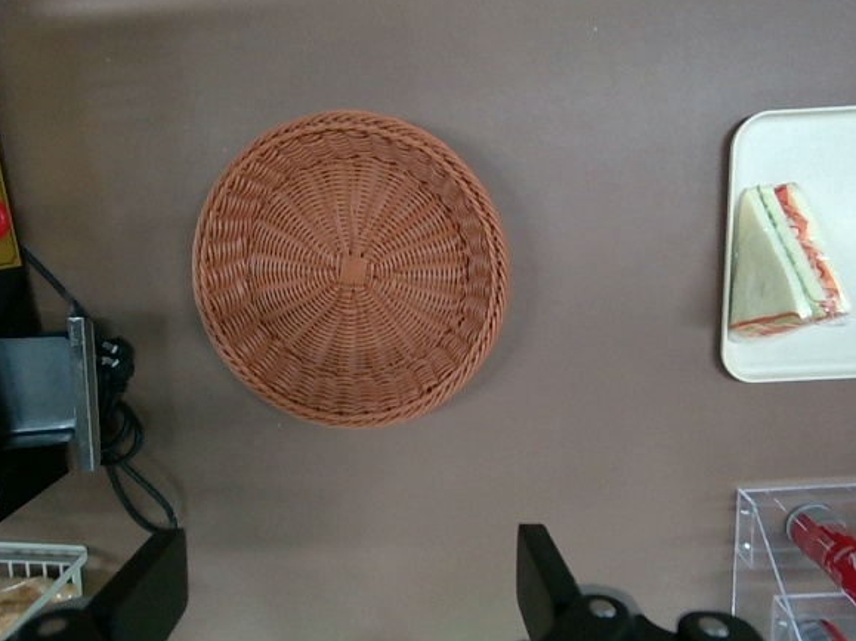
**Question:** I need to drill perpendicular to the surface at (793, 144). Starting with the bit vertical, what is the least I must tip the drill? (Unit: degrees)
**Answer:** 1

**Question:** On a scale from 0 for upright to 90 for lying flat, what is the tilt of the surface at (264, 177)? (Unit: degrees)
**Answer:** 43

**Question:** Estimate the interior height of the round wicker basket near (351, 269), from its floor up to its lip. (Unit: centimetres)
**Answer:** 4.1

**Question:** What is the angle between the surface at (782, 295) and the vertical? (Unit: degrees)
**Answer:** 5

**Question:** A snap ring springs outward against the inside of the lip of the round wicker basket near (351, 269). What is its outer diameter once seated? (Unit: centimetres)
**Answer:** 27.5

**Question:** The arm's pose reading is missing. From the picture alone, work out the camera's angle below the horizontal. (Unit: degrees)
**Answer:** 78

